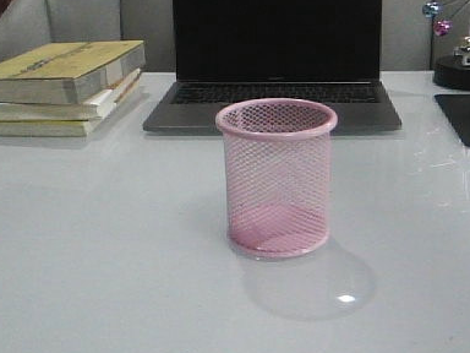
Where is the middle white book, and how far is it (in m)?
(91, 109), 0.697 m
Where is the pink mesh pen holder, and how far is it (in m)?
(278, 147), 0.415 m
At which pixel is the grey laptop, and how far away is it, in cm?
(284, 14), 86.5 cm
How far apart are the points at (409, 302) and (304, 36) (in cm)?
56.4
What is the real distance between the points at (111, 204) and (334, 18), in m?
0.476
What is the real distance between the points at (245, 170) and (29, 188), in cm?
25.7
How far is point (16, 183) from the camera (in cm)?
57.8
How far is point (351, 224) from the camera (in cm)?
50.0
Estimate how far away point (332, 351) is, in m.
0.356
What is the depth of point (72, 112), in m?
0.698
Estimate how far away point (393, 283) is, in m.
0.418
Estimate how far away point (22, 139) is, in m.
0.697
